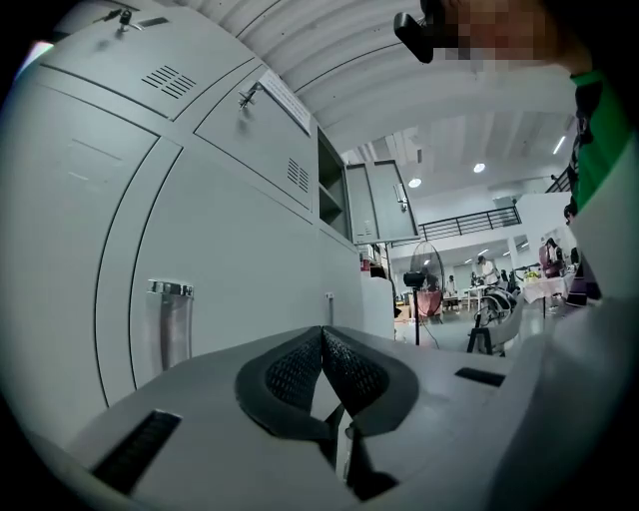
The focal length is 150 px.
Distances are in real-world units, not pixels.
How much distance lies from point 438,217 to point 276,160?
6.94m

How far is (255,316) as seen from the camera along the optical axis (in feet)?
0.57

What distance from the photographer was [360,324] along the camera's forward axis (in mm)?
491

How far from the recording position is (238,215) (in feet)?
0.58

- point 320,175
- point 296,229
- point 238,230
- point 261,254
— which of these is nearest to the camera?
point 238,230

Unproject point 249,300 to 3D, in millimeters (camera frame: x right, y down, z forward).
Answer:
(-86, 58, 171)

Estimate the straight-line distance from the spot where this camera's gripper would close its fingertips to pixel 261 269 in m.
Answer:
0.12

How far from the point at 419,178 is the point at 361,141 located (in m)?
4.92

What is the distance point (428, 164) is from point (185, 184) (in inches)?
242.63

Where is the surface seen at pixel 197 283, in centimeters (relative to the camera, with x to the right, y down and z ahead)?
(-12.0, 3.0, 12.3)

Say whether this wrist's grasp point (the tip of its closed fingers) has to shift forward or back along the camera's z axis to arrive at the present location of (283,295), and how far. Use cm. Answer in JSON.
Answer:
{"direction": "forward", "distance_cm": 11.0}

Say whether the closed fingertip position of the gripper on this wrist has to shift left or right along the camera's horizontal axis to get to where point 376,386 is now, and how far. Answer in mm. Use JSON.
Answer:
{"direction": "right", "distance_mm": 19}

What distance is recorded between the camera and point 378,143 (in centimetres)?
362.3

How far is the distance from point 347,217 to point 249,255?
500mm

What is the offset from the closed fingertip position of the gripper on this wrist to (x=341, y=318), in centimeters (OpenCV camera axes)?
(5.2, 11.9, 26.4)

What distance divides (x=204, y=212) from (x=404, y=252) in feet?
22.37

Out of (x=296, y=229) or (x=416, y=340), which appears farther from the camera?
(x=416, y=340)

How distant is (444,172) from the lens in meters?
4.06

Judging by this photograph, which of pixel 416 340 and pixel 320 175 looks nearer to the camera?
pixel 320 175

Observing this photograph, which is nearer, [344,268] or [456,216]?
[344,268]

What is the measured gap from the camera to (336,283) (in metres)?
0.38

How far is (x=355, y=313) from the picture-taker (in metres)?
0.46

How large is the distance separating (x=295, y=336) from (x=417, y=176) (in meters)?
6.41

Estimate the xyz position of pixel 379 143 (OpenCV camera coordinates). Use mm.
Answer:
(1757, -3205, 3615)

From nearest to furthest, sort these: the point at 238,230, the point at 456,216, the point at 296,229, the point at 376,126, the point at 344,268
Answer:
the point at 238,230 < the point at 296,229 < the point at 344,268 < the point at 376,126 < the point at 456,216

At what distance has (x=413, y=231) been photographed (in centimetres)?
52.2

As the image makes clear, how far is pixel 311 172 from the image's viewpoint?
36.3cm
